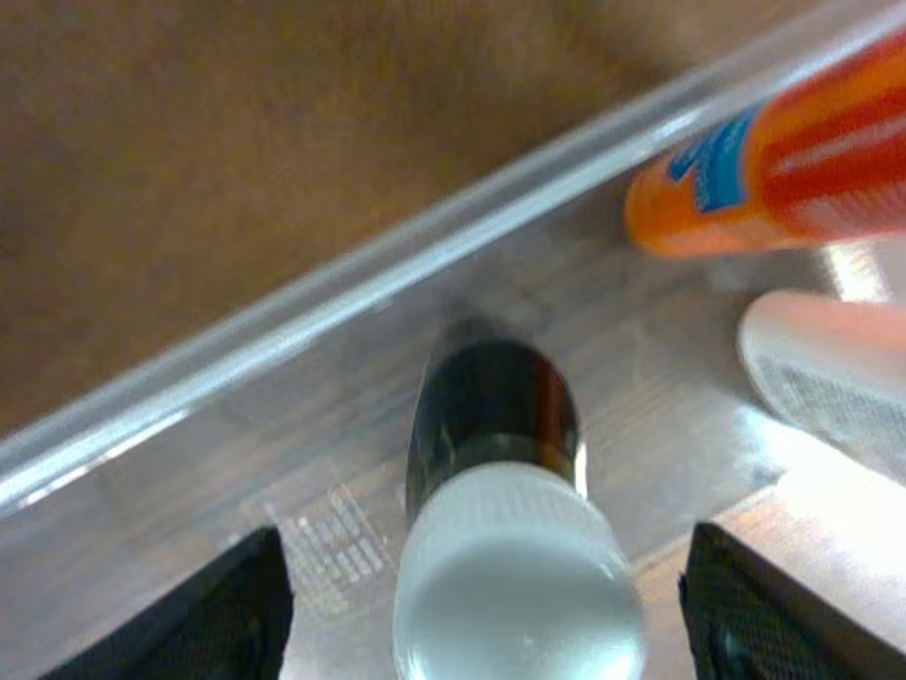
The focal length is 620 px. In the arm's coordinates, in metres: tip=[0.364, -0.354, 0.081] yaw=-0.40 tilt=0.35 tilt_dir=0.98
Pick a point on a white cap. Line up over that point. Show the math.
White cap: at (518, 607)
Where the gripper would land: (486, 558)
Gap right in the picture ~ 0.002 m
Gap up in the picture ~ 0.002 m
Picture right, in the arm's axes = (cos(yaw), sin(yaw)) = (cos(-0.40), sin(-0.40)) = (0.921, -0.389)
Picture up, in the arm's axes = (-sin(yaw), cos(yaw)) = (0.389, 0.921)
Move = gap right * picture right + gap up * picture up = 0.002 * (0.921, -0.389) + 0.002 * (0.389, 0.921) = (0.003, 0.001) m
New position = tip + move = (0.364, -0.354) + (0.003, 0.001) = (0.367, -0.353) m
Distance to move = sqrt(0.003**2 + 0.001**2) = 0.003 m
Lined up before the move (within 0.02 m)? 0.003 < 0.02, so yes
